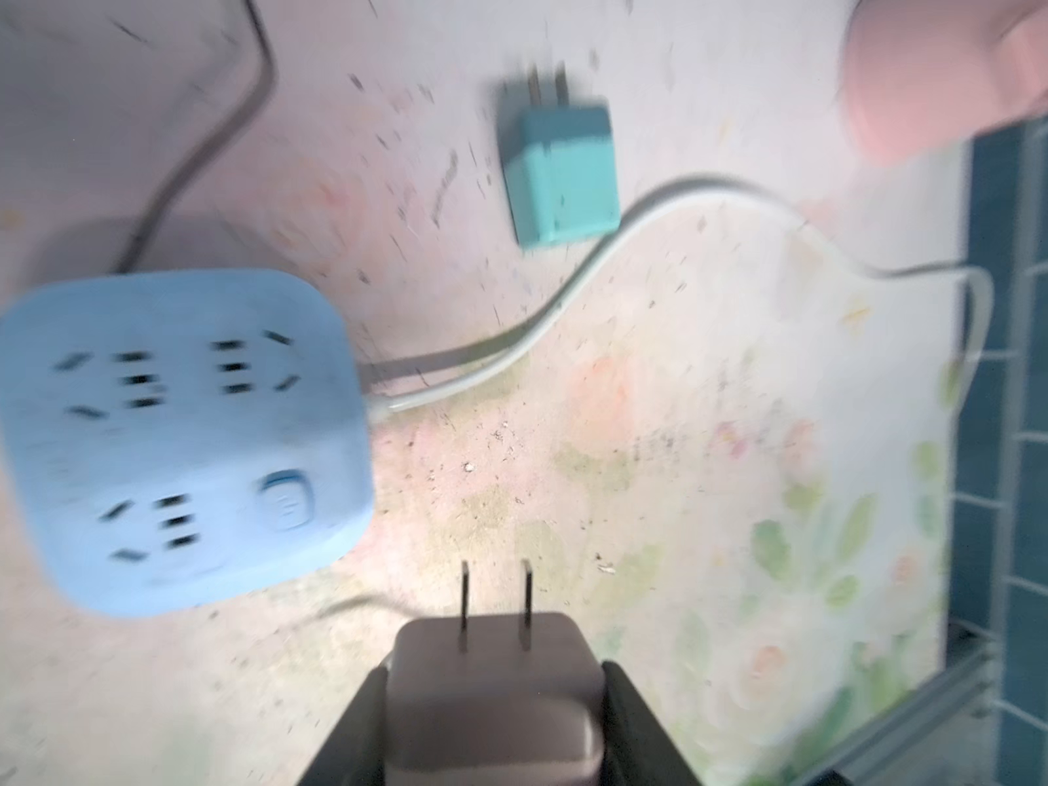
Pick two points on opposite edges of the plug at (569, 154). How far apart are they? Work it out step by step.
Physical size ≈ 4.3 cm
Edge pixels: (505, 161), (613, 150)
Size in pixels = √((613 − 505)² + (161 − 150)²) = 109 px
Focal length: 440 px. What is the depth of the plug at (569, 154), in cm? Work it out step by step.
Depth = focal length × physical size ÷ size in pixels = 440 × 4.3 ÷ 109 = 17.4 cm
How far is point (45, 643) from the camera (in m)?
0.15
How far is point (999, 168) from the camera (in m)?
0.33
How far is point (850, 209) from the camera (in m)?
0.27
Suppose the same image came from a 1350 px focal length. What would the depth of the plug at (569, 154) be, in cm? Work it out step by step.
Depth = focal length × physical size ÷ size in pixels = 1350 × 4.3 ÷ 109 = 53.3 cm
